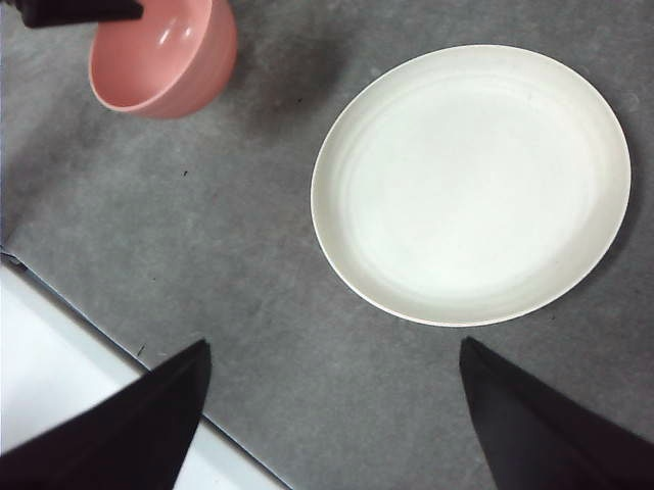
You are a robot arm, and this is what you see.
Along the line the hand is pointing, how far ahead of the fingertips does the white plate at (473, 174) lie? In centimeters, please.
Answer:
21.4 centimetres
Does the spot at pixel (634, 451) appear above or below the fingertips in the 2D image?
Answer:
below
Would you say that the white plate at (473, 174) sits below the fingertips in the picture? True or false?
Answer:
false
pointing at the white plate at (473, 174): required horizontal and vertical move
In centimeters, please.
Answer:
right by 9.6 centimetres, up by 0.1 centimetres
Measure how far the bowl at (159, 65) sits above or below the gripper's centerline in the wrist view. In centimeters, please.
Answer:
up by 7.1 centimetres
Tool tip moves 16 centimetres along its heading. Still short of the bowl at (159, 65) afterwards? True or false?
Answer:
true
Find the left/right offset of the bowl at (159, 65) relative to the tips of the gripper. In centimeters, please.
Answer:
left by 14.5 centimetres
